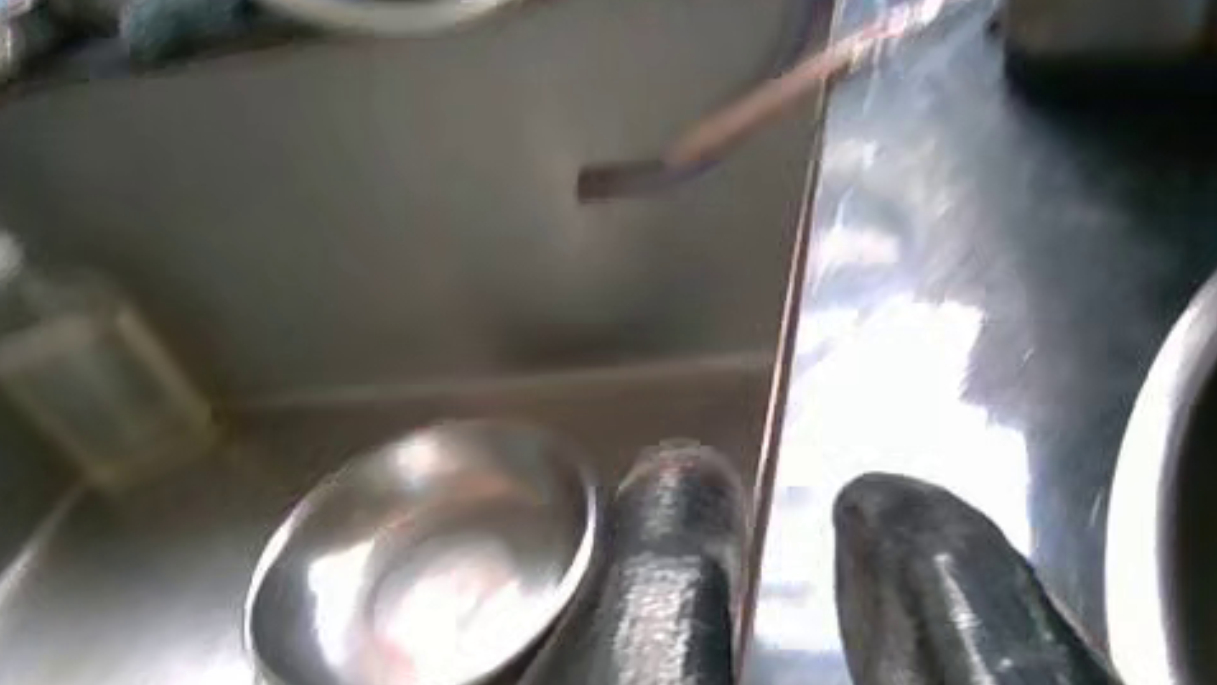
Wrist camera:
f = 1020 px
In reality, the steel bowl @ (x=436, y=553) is 178 millimeters wide.
